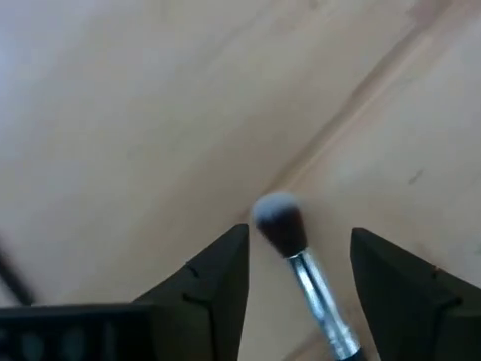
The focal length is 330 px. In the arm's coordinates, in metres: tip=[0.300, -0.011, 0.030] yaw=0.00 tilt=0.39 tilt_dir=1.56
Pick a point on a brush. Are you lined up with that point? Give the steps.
Brush: at (277, 217)
Going straight down, the gripper lands at: (299, 233)
Gap right in the image ≈ -0.009 m
Gap up in the image ≈ 0.006 m
Image right, in the arm's axes = (cos(yaw), sin(yaw)) = (cos(0.00), sin(0.00)) = (1.000, 0.000)
Image up, in the arm's axes = (-sin(yaw), cos(yaw)) = (0.000, 1.000)
Move = gap right · image right + gap up · image up = -0.009 · (1.000, 0.000) + 0.006 · (0.000, 1.000) = (-0.009, 0.006) m
New position = tip + move = (0.300, -0.011) + (-0.009, 0.006) = (0.291, -0.005) m
Length of the move = √((-0.009)² + 0.006²) = 0.011 m
Lined up (within 0.02 m)? 0.011 < 0.02, so yes
